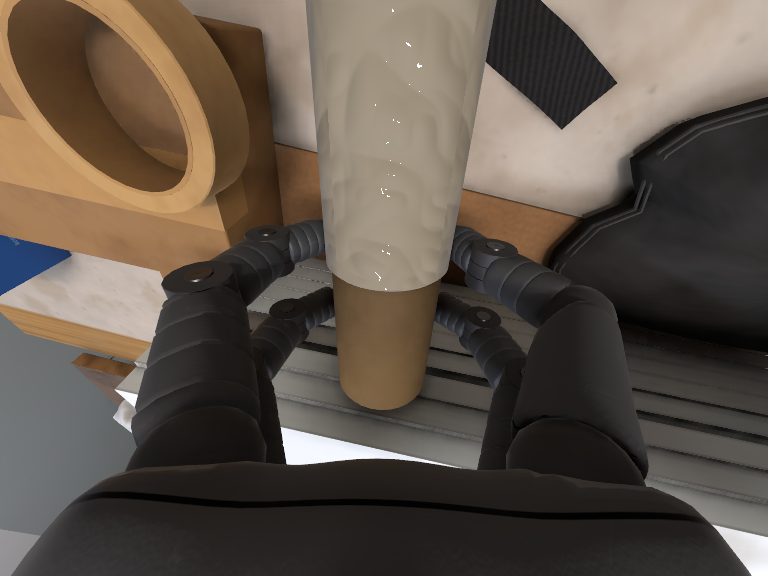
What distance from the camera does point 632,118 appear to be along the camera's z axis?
0.548ft

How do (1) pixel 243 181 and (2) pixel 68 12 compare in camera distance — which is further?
(1) pixel 243 181

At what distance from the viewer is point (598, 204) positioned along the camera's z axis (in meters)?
0.20

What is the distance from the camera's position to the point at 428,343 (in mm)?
137

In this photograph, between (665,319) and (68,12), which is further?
(665,319)

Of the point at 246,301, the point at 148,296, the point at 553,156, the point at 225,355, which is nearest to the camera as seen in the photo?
the point at 225,355

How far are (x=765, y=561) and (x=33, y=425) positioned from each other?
102.35 inches

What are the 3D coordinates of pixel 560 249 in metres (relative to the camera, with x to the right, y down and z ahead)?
(0.136, -0.030, 0.210)

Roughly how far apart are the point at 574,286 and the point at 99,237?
28.6 centimetres

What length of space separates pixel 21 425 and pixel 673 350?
2569 millimetres

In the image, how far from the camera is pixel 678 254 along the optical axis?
17.2 cm

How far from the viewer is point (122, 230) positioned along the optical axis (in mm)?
188

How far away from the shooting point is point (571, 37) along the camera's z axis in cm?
14.6

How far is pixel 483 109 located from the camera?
0.18 metres

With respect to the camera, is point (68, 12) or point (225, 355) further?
point (68, 12)

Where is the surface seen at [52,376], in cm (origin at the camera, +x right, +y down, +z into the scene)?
(-185.5, 49.5, 153.3)

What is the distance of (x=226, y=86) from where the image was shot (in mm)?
112

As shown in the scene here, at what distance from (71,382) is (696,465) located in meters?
2.58

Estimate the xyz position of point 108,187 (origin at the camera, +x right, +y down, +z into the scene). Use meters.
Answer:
(-0.132, -0.048, 0.132)

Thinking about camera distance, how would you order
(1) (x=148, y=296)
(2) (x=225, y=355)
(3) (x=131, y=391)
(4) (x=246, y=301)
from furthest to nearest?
(1) (x=148, y=296)
(3) (x=131, y=391)
(4) (x=246, y=301)
(2) (x=225, y=355)

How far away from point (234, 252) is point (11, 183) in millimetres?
219

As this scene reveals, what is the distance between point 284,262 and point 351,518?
0.09 meters

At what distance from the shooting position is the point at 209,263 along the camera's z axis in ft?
0.27
